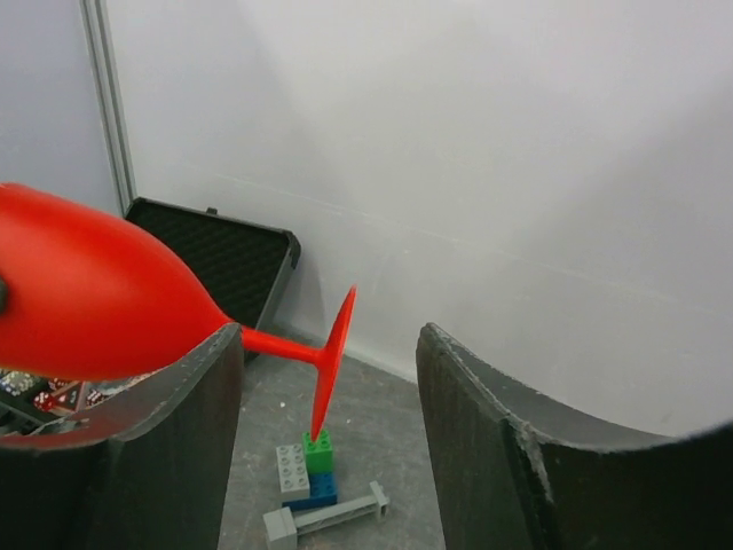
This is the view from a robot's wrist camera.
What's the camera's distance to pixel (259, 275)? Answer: approximately 0.765 m
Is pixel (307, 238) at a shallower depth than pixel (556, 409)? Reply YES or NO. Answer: NO
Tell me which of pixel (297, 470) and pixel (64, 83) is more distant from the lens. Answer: pixel (64, 83)
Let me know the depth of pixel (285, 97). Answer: approximately 0.719 m
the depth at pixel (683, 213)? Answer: approximately 0.537 m
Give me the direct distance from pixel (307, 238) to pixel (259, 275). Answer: approximately 0.100 m
